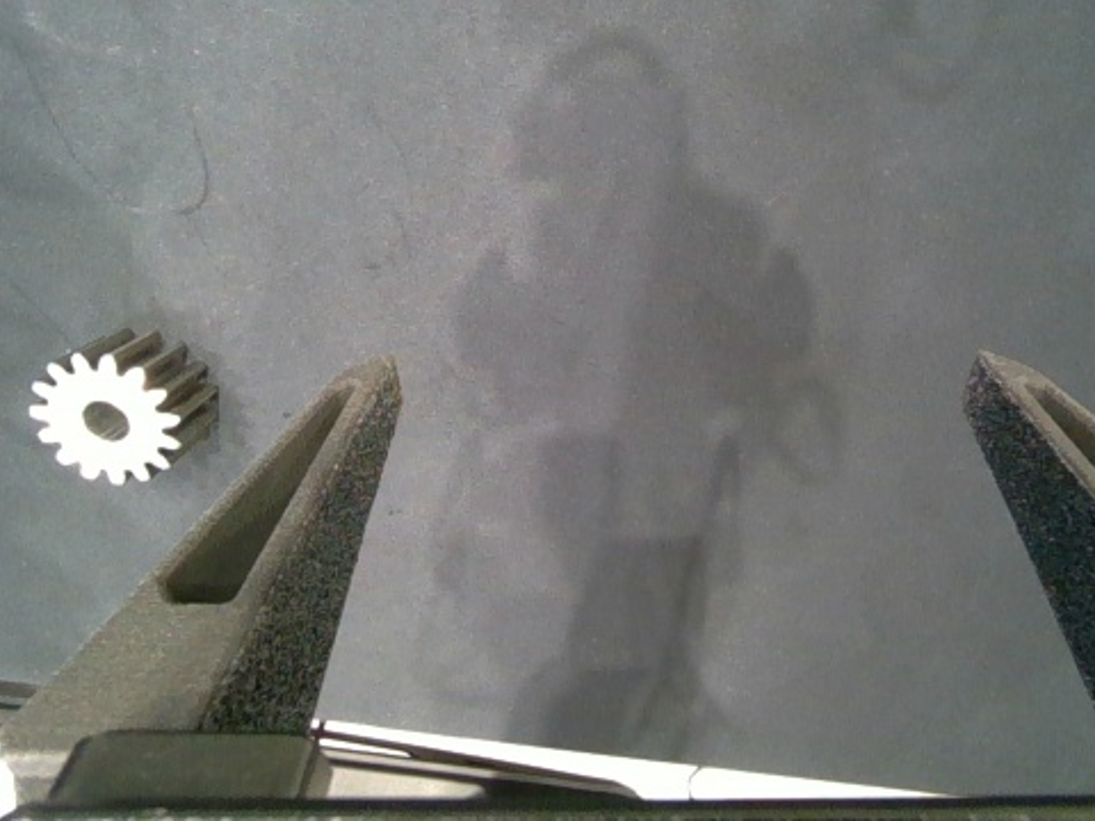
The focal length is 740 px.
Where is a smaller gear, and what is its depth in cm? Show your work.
Position in the image: (126, 409)
Edge pixels: (93, 342), (156, 469)
Span in the image = √((156 - 93)² + (469 - 342)²) = 142 px
True span ≈ 4.9 cm
Distance = focal length × true span / span in the image = 740 × 4.9 / 142 = 25.5 cm
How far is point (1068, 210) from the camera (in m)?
0.267
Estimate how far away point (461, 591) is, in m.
0.326
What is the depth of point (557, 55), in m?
0.244
